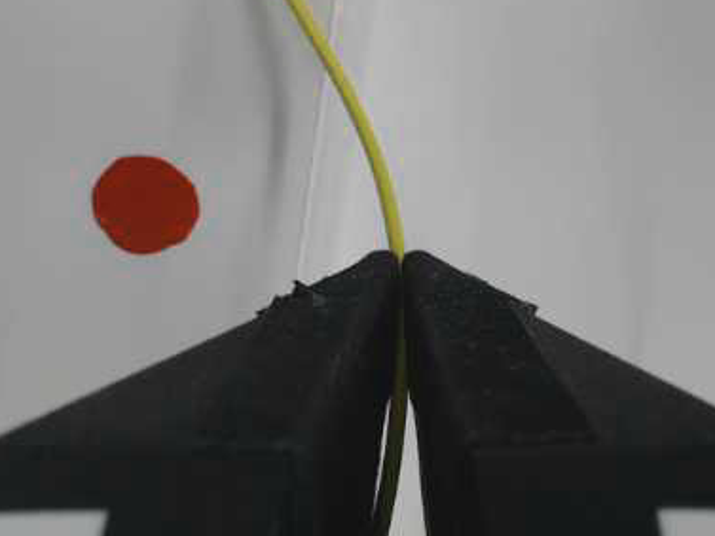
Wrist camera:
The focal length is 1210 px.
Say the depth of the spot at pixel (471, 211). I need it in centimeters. 21.3 centimeters.
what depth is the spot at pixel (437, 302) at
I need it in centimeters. 13.3 centimeters.
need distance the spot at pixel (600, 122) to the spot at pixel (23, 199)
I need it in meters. 0.098 meters.
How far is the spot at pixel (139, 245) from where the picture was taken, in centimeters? 19.6 centimeters.
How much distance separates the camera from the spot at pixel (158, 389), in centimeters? 9.2 centimeters.
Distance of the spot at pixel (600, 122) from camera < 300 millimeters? Yes.
